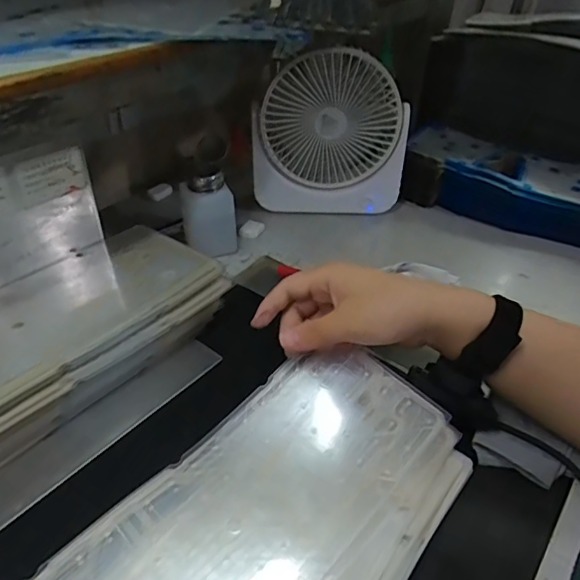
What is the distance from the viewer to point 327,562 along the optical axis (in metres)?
0.294

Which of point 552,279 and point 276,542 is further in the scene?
point 552,279

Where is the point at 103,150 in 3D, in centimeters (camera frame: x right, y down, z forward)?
(-25.2, -18.8, 66.0)

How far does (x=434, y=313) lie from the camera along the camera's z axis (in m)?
0.367

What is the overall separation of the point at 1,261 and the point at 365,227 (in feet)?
1.377

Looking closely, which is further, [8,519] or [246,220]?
[246,220]

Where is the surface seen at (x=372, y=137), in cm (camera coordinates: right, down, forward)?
(10.4, -19.0, 61.2)

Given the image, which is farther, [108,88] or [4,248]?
[4,248]

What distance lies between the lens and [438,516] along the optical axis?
319mm

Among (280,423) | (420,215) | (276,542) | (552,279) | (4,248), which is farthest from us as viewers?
(420,215)

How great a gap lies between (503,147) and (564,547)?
55.6cm

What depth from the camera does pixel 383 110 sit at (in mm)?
604

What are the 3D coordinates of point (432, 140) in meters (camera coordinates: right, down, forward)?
(0.220, -0.231, 0.756)

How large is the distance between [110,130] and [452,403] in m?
0.560

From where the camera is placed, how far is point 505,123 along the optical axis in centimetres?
72.9

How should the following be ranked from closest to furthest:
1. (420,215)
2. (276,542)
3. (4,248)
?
(276,542) → (4,248) → (420,215)

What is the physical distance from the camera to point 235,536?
30.3 centimetres

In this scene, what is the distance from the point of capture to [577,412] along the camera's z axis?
1.182 ft

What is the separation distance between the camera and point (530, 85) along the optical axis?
0.674 m

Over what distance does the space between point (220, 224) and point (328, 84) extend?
204mm

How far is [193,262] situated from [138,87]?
0.528 ft

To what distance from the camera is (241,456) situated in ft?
1.128

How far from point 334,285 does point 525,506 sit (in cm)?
21.1
